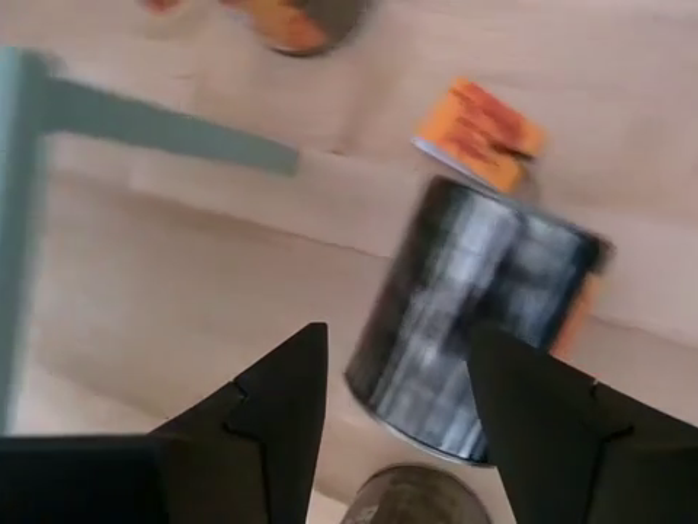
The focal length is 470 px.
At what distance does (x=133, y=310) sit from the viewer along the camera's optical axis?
318 mm

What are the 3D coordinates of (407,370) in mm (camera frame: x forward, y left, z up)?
(158, -20, -36)

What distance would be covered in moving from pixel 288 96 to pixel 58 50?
0.200m

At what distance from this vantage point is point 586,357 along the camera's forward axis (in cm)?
21.3

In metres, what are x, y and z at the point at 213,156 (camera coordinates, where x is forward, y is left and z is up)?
(0.198, 0.057, 0.044)

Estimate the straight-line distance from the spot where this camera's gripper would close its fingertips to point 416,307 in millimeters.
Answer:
51

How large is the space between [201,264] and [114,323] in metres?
0.085

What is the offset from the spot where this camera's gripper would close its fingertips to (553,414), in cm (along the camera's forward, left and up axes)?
(-4.1, -1.8, -0.2)

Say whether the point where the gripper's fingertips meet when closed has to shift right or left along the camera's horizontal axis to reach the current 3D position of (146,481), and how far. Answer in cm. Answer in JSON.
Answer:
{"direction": "left", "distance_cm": 2.8}

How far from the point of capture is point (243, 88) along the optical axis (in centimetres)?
28.4

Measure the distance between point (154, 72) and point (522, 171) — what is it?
0.242 metres

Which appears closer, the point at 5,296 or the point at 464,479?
the point at 5,296

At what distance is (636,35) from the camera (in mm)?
205

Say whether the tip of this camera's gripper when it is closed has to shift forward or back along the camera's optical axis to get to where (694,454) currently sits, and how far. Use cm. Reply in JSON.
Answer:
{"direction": "back", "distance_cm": 6.6}

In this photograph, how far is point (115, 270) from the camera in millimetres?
323

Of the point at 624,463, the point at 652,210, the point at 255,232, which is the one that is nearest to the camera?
the point at 624,463

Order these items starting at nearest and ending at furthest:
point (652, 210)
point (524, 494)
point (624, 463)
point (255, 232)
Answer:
point (624, 463)
point (524, 494)
point (652, 210)
point (255, 232)

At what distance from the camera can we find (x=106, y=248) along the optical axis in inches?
12.84

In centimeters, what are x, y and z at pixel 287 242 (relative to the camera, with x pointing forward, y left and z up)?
(27.2, 3.5, 1.1)

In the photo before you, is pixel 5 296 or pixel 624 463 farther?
pixel 5 296

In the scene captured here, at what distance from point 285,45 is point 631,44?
16.6 centimetres

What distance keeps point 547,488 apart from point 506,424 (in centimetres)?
1.5

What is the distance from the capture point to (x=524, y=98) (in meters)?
0.223

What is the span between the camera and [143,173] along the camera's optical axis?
31.4 cm

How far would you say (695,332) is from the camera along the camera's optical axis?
0.646 feet

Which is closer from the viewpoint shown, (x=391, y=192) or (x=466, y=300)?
(x=466, y=300)

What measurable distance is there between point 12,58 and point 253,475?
5.10 inches
